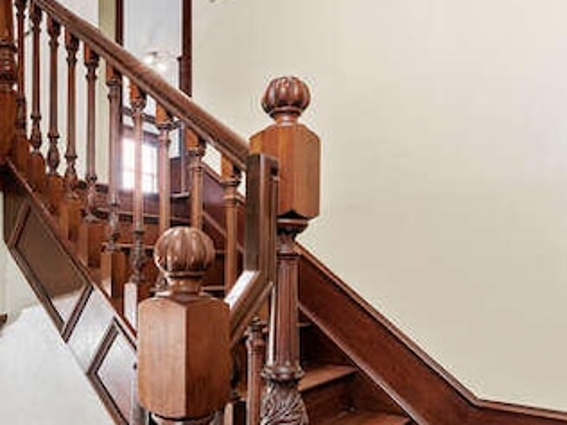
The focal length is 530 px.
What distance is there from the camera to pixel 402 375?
6.22ft

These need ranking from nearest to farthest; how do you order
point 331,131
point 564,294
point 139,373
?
point 139,373 → point 564,294 → point 331,131

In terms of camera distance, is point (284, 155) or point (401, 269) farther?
point (401, 269)

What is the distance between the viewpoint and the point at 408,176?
6.71 feet

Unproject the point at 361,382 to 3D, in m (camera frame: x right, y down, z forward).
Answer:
(0.27, 0.62, 1.93)

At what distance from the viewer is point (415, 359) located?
190cm

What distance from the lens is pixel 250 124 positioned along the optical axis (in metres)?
2.48

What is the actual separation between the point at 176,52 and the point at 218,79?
2.40m

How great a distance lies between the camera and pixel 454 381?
185 centimetres

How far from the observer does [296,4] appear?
2386 mm

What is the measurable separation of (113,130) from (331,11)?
1138 mm

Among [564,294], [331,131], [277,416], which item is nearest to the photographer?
[277,416]

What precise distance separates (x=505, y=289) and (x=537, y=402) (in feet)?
1.18

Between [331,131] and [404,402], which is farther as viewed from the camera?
[331,131]

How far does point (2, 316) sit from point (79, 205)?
0.64 meters

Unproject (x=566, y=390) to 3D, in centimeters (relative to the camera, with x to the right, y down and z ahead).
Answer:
(83, 54, 172)

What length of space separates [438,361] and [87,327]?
3.94 feet

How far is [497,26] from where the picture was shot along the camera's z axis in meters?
1.93

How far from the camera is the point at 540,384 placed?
1.76m

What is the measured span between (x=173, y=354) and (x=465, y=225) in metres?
1.46

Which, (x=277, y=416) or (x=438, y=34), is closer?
(x=277, y=416)

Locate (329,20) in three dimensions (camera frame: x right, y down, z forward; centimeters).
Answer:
(16, -75, 229)

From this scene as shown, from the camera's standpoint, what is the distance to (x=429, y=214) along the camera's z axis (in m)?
1.99
